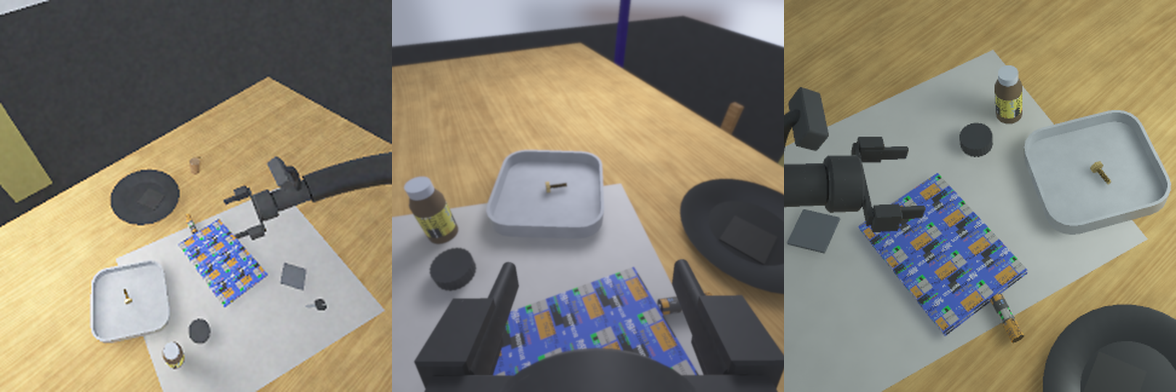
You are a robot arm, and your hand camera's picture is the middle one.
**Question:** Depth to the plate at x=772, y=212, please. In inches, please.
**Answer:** 17.8in

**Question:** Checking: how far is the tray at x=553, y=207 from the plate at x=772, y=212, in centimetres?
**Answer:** 35.9cm

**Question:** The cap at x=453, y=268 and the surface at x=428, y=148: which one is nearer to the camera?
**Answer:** The cap at x=453, y=268

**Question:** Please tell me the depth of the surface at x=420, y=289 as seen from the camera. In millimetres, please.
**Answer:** 340mm

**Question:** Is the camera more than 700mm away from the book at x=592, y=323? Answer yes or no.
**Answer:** No

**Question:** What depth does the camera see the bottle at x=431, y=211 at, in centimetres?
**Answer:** 34.7cm

